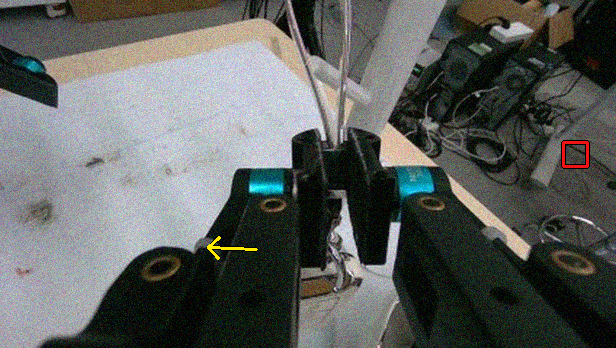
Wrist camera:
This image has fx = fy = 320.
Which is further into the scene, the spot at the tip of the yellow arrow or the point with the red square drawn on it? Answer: The point with the red square drawn on it
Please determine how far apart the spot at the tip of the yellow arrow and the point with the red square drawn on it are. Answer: 1911 mm
